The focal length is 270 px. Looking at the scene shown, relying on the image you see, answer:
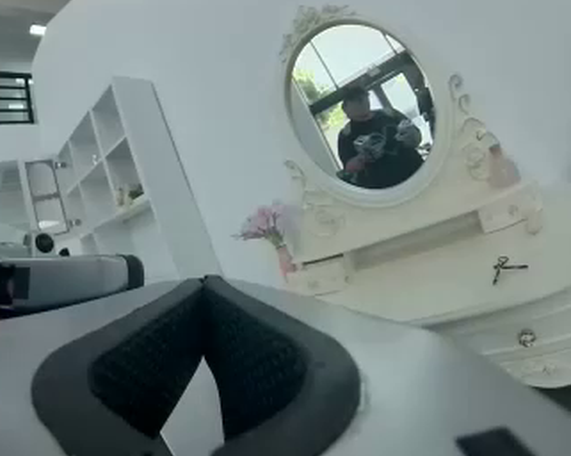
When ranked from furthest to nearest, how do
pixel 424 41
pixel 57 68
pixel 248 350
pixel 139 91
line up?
pixel 57 68 > pixel 139 91 > pixel 424 41 > pixel 248 350

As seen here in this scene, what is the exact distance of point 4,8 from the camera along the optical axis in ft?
5.27

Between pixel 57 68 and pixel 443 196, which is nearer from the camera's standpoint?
pixel 443 196

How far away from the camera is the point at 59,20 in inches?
57.73

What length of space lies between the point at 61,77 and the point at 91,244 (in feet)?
5.48

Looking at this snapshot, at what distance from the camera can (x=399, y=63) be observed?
0.76 meters

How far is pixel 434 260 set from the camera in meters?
0.79

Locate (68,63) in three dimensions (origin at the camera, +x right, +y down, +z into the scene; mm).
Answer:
(-1835, -1354, 1516)

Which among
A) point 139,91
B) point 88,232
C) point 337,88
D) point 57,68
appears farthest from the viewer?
point 57,68

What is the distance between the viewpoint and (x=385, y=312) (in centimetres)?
89.3

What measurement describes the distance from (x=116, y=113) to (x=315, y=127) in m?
1.01

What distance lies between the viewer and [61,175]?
1.44 m

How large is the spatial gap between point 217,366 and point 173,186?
1207 mm

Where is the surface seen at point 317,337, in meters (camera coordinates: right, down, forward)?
(0.010, 0.032, 0.082)

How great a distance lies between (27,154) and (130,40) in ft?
6.75

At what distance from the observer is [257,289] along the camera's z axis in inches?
4.27

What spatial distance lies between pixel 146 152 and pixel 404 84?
42.30 inches

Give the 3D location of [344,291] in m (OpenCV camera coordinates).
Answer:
(0.166, 0.179, 0.811)

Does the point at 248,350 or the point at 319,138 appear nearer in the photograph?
the point at 248,350

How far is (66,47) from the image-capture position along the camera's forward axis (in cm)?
148.5

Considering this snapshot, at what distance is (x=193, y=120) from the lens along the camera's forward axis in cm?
114.2

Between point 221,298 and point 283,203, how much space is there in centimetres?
87.1

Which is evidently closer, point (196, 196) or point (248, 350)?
point (248, 350)
